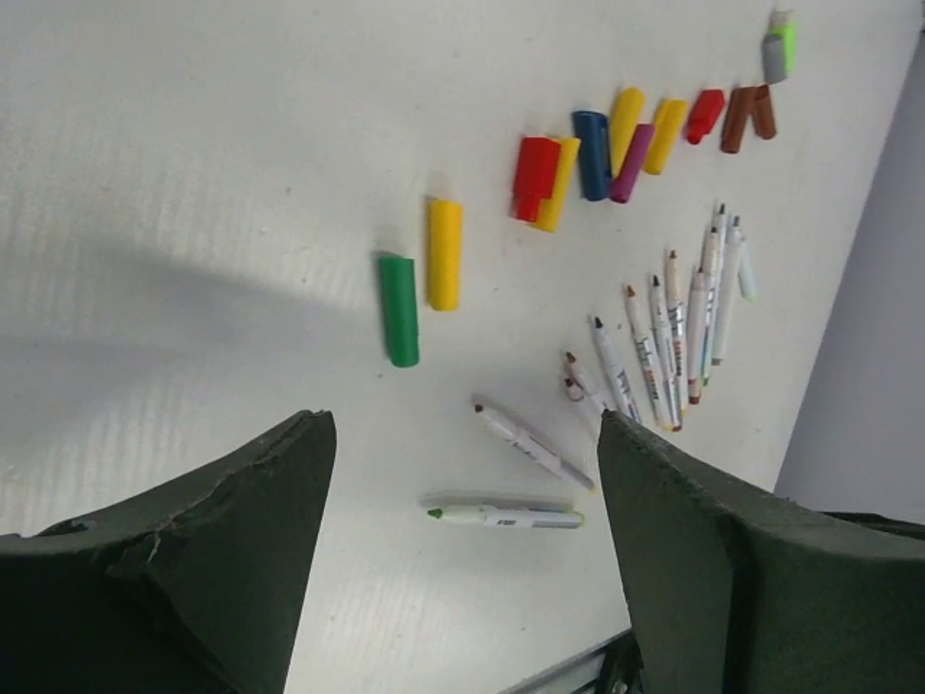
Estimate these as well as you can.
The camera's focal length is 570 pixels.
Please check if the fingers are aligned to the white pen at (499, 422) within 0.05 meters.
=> No
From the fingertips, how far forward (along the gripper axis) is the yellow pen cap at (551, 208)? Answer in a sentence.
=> Ignoring sideways offset, the yellow pen cap at (551, 208) is ahead of the fingertips along the approach axis by 4.9 inches.
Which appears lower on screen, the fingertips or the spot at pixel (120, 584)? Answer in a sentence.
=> The spot at pixel (120, 584) is lower in the picture.
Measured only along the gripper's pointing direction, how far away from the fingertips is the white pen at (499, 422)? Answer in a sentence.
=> The along-axis distance from the fingertips to the white pen at (499, 422) works out to 2.5 inches.
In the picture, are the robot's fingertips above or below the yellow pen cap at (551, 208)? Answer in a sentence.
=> The robot's fingertips appear below the yellow pen cap at (551, 208) in the picture.
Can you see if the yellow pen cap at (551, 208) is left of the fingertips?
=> No
